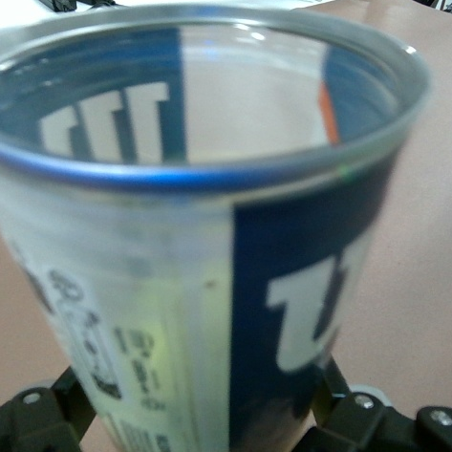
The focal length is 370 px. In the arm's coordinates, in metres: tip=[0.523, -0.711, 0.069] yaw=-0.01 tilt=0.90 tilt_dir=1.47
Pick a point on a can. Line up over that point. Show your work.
Can: pixel (209, 232)
Going straight down, the gripper lands at: (209, 366)
Gap right in the picture ≈ -0.005 m
Gap up in the picture ≈ -0.015 m, ignoring height (the point only appears above the landing spot because of the viewpoint)
Picture right, in the arm's axes = (cos(yaw), sin(yaw)) = (cos(-0.01), sin(-0.01)) = (1.000, -0.010)
Picture up, in the arm's axes = (-sin(yaw), cos(yaw)) = (0.010, 1.000)
Move = gap right · picture right + gap up · picture up = -0.005 · (1.000, -0.010) + (-0.015) · (0.010, 1.000) = (-0.005, -0.015) m
New position = tip + move = (0.523, -0.711) + (-0.005, -0.015) = (0.518, -0.726) m
Length of the move = √((-0.005)² + (-0.015)²) = 0.016 m
Lined up before moving (within 0.02 m)? 0.016 < 0.02, so yes
